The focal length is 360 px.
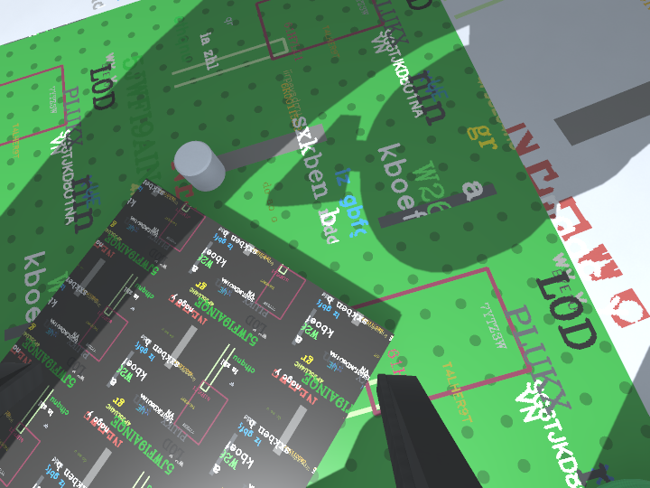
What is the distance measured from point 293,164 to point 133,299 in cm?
11.0

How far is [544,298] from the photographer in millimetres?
172

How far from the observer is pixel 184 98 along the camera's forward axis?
9.01 inches

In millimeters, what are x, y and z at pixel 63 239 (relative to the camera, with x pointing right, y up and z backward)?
(-152, 2, -210)

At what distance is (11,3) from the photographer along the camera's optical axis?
0.891 feet

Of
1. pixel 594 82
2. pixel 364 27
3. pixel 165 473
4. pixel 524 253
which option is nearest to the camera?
pixel 165 473

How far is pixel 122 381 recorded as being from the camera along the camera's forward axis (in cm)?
17.0

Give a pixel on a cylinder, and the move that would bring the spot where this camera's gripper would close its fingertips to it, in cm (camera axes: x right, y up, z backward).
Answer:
(199,165), offset (-3.8, 7.2, -10.3)

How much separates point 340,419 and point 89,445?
11.4 cm

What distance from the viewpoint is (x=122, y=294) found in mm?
182

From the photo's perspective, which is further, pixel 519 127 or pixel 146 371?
pixel 519 127

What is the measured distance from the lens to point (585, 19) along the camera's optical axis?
0.699ft

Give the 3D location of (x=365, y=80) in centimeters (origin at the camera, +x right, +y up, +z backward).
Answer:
(2.4, 9.8, -21.8)

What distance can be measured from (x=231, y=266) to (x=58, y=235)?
115 millimetres

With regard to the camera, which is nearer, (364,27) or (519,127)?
(519,127)

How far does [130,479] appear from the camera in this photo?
0.517ft

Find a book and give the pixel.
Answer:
(183, 363)

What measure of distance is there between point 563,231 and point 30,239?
29.4 centimetres

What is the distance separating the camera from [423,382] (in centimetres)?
16.8
